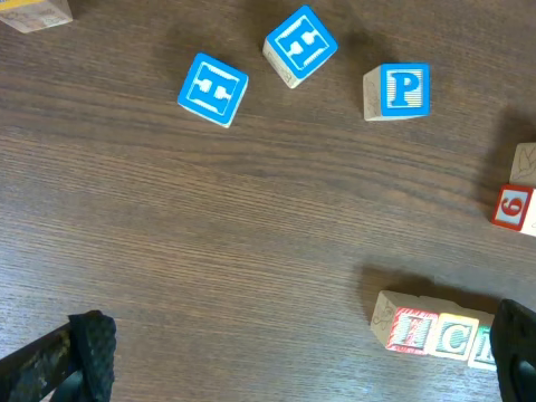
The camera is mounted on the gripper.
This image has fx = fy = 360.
For a straight-on approach to the cube at pixel (299, 44), shift the end effector 0.5 cm right and 6.2 cm up.
For the fingertips to be even with the cube at pixel (299, 44), the arm must advance 14.9 cm.
